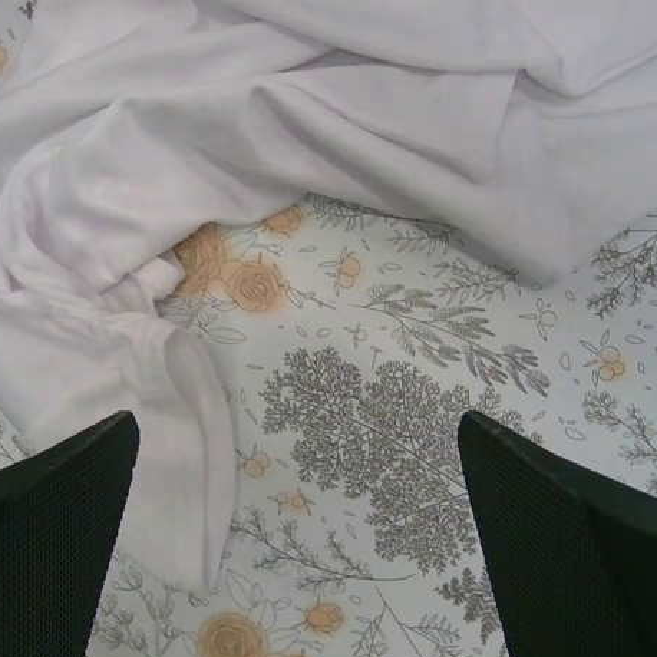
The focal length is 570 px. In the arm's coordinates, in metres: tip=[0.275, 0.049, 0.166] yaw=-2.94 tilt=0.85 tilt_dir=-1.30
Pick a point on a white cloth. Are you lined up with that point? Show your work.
White cloth: at (525, 122)
Where the gripper would land if it went straight down: (323, 378)
Offset right in the picture ≈ 0.104 m
Offset up in the picture ≈ 0.133 m
Picture right, in the arm's axes = (cos(yaw), sin(yaw)) = (cos(-2.94), sin(-2.94)) = (-0.980, -0.200)
Picture up, in the arm's axes = (-sin(yaw), cos(yaw)) = (0.200, -0.980)
Move = offset right · picture right + offset up · picture up = 0.104 · (-0.980, -0.200) + 0.133 · (0.200, -0.980) = (-0.075, -0.151) m
Target = tip + move = (0.275, 0.049) + (-0.075, -0.151) = (0.200, -0.102) m
Distance to move = √((-0.075)² + (-0.151)²) = 0.169 m
Lined up (within 0.02 m)? 0.169 ≥ 0.02, so no
